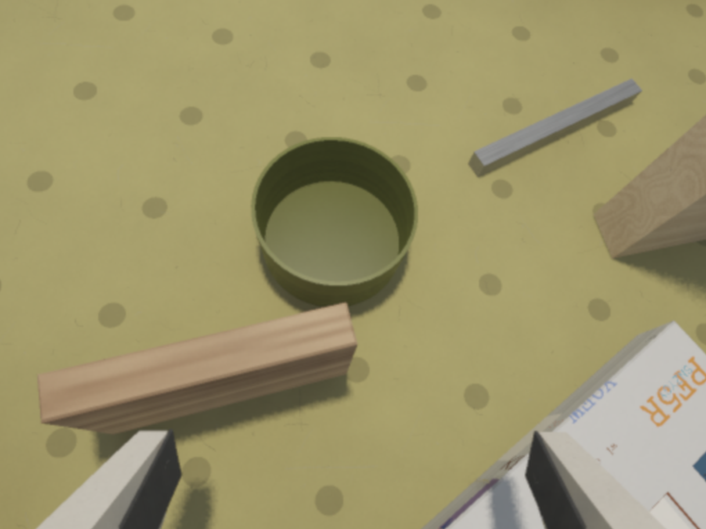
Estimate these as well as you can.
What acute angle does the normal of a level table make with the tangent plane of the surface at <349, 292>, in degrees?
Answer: 3
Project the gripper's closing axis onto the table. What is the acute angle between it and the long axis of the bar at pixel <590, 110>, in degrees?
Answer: 30
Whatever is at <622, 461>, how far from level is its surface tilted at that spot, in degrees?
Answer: 0
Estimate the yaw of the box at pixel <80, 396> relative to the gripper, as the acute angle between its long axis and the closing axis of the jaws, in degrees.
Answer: 16
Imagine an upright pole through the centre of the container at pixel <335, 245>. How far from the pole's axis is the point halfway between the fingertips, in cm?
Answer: 9
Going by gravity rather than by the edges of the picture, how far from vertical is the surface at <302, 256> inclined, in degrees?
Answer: 90
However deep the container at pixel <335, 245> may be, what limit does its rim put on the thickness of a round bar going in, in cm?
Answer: 6
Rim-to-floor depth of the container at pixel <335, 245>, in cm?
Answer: 3
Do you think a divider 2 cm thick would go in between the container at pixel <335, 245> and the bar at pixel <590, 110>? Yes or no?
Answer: yes
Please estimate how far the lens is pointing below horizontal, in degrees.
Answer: 66
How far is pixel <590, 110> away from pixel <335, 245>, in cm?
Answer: 14
